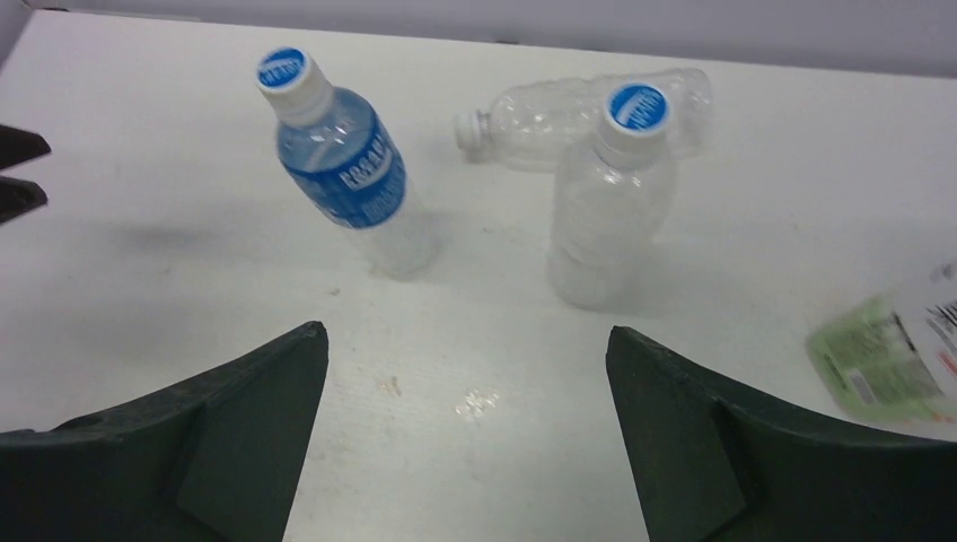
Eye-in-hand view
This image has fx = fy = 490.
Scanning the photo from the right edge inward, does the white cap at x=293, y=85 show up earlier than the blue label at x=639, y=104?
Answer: no
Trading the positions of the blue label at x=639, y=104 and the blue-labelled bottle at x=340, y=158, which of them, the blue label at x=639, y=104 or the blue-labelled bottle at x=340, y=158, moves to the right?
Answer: the blue-labelled bottle
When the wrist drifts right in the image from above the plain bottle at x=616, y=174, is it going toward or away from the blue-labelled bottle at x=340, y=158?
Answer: away from
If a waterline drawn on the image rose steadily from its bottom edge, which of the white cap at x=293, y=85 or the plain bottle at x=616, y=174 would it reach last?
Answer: the white cap
